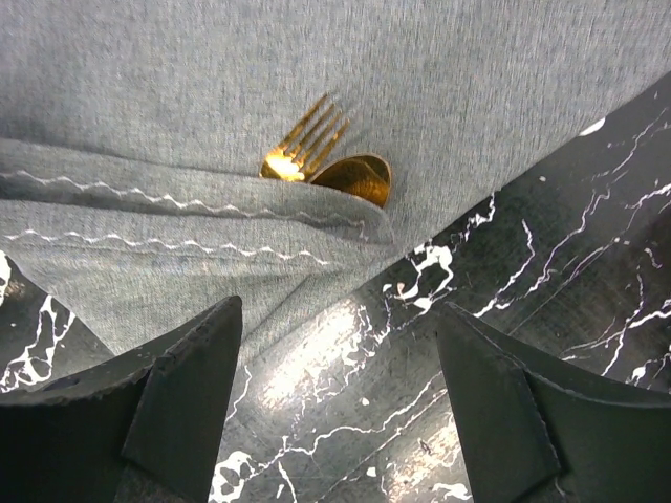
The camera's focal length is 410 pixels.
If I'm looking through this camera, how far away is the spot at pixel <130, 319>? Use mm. It's about 270 mm away.
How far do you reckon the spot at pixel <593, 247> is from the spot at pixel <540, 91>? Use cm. My estimate is 9.3 cm.
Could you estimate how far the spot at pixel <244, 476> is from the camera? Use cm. Around 27.9 cm.
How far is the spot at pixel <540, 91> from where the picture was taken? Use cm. Roughly 22.4 cm from the viewpoint.
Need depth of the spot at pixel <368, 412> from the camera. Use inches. I'd say 10.3 in.
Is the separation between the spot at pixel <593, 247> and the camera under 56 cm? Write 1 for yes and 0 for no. 1
